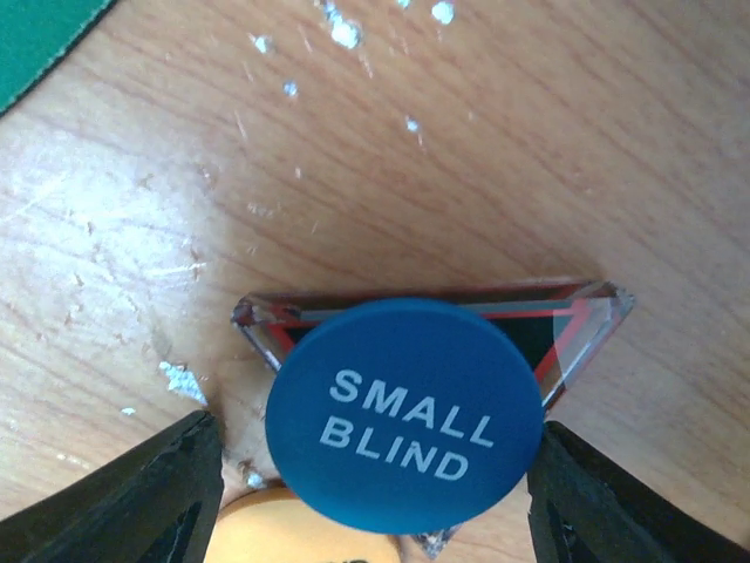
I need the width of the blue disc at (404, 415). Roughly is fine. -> 5 centimeters.
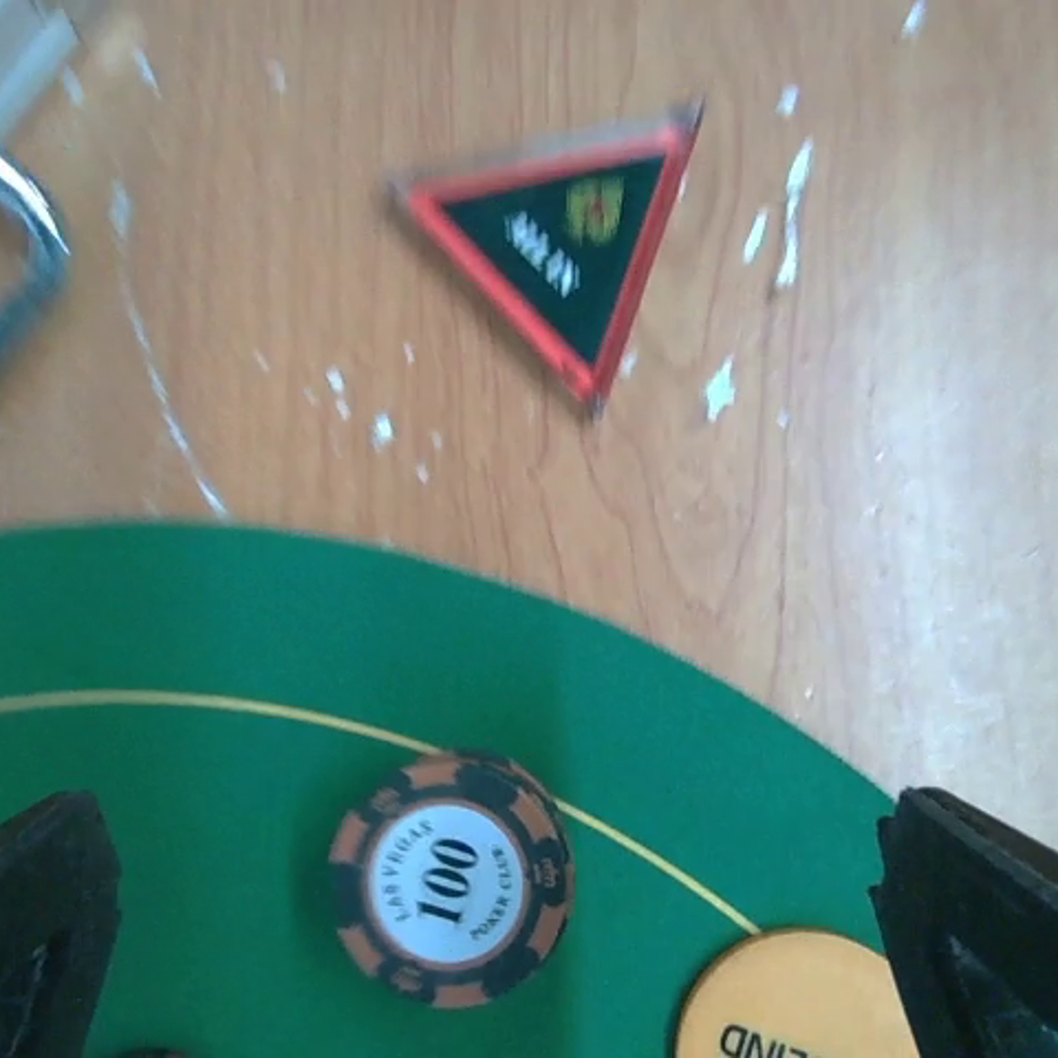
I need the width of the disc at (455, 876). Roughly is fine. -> 4 centimeters.
